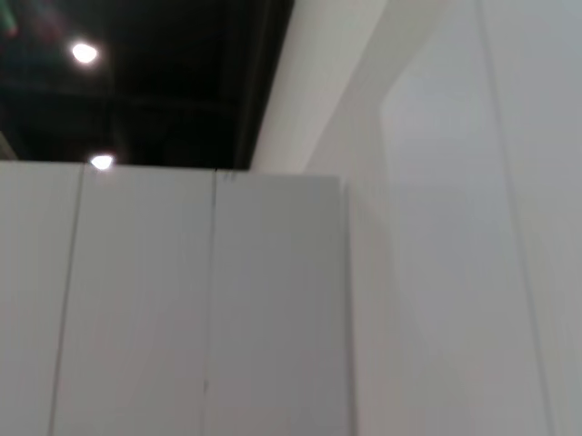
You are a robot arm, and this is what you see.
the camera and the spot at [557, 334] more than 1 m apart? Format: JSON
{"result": false}
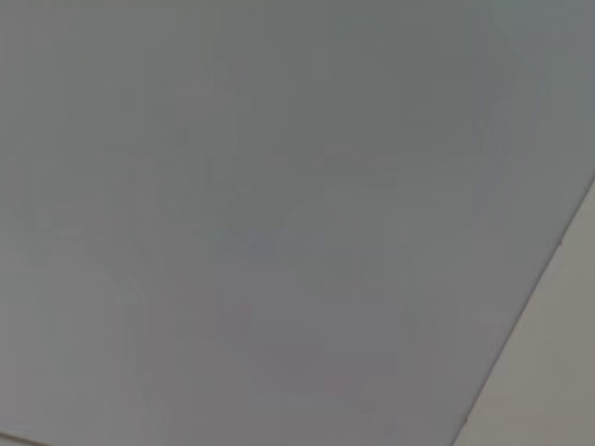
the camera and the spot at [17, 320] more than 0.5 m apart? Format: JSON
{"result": false}
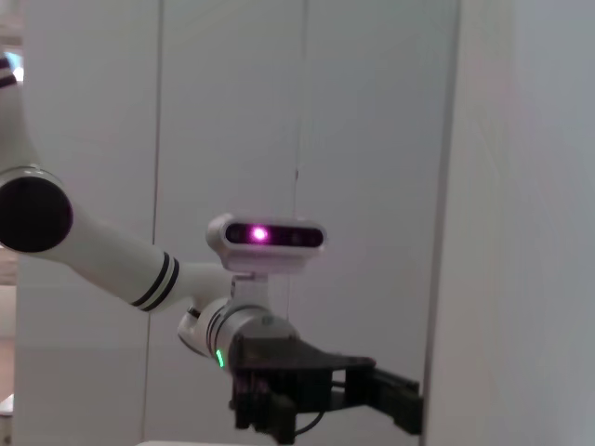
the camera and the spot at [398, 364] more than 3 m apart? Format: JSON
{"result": false}
